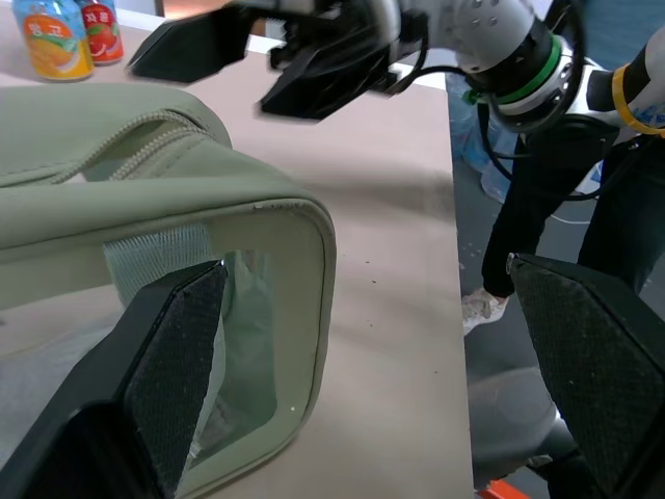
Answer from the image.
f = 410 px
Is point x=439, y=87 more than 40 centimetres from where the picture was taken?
yes

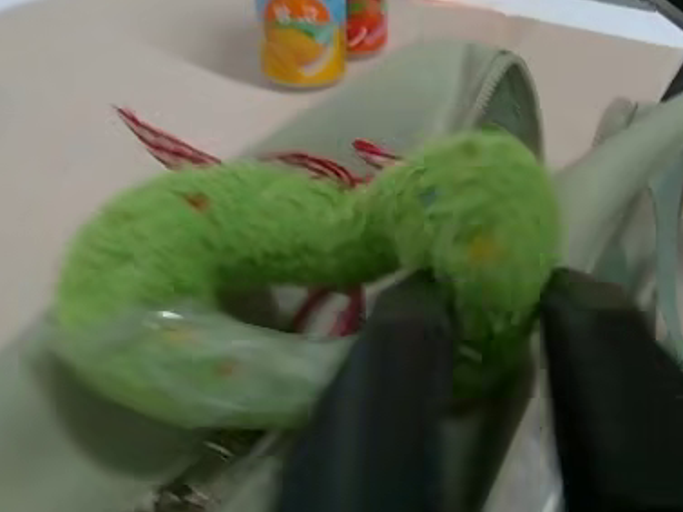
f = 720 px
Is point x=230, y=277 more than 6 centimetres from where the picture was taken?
yes

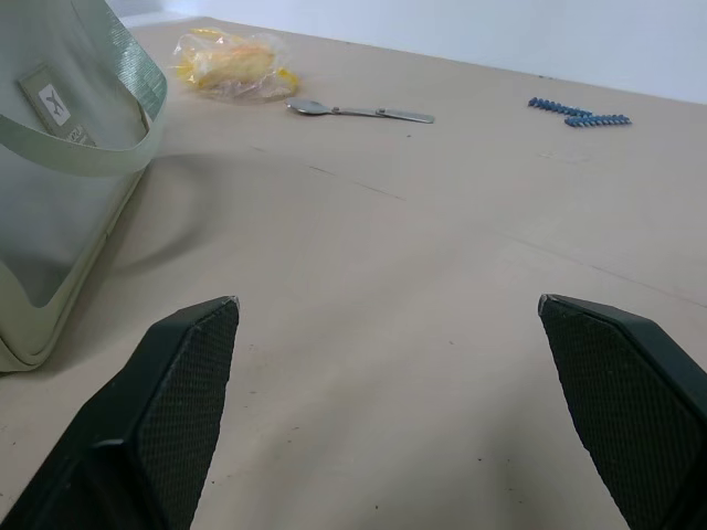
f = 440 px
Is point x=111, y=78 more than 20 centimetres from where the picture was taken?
yes

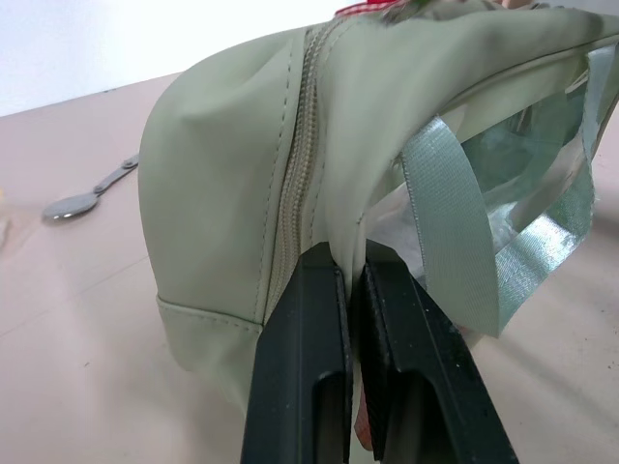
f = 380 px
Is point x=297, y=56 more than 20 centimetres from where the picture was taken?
no

